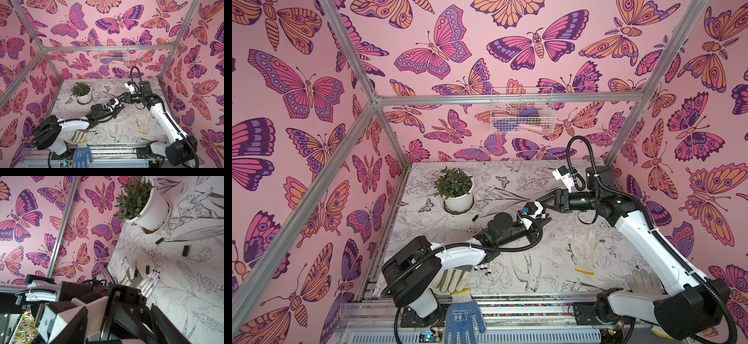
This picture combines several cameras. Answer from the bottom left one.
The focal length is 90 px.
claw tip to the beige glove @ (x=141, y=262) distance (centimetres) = 40.4
